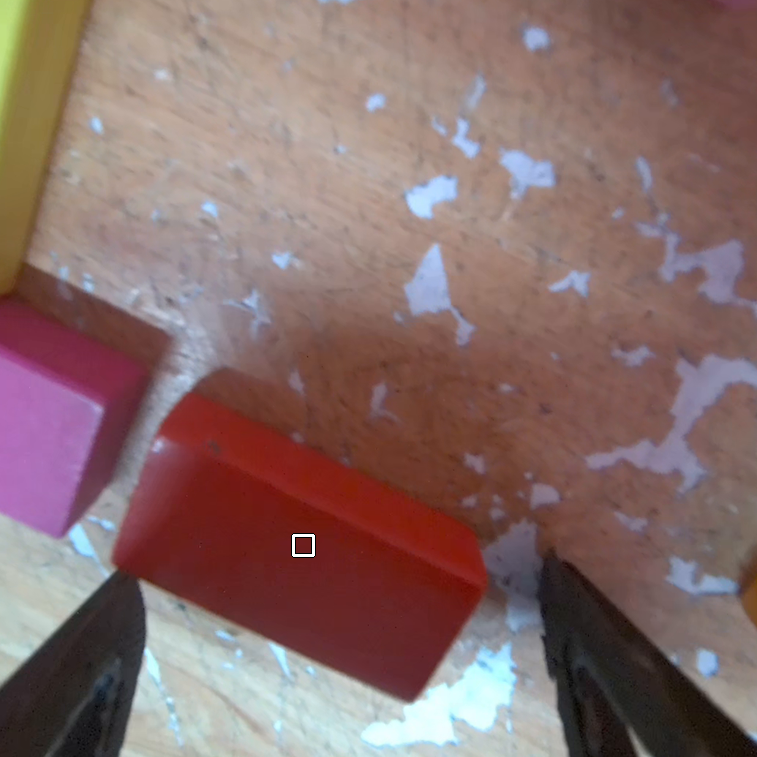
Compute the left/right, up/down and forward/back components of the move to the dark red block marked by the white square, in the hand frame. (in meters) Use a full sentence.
Along the gripper's own axes, the dark red block marked by the white square is offset from the fingertips by 0.007m to the left, 0.019m up and 0.006m back.
